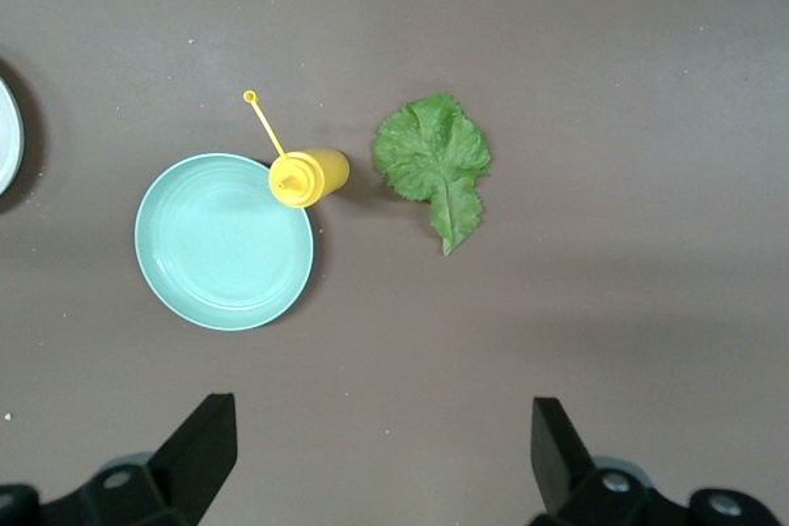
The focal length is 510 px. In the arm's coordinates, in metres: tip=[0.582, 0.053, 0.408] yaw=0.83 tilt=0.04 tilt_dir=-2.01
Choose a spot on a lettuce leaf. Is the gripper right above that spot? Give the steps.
Lettuce leaf: at (435, 161)
Going straight down, the gripper lands at: (422, 231)
Offset right in the image ≈ 0.015 m
Offset up in the image ≈ 0.077 m
Image right, in the arm's axes = (cos(yaw), sin(yaw)) = (cos(0.83), sin(0.83)) = (0.675, 0.738)
Image up, in the arm's axes = (-sin(yaw), cos(yaw)) = (-0.738, 0.675)
Move = offset right × image right + offset up × image up = 0.015 × (0.675, 0.738) + 0.077 × (-0.738, 0.675) = (-0.047, 0.063) m
New position = tip + move = (0.582, 0.053) + (-0.047, 0.063) = (0.535, 0.116) m
Length of the move = √((-0.047)² + 0.063²) = 0.079 m
Lined up (within 0.02 m)? 0.079 ≥ 0.02, so no
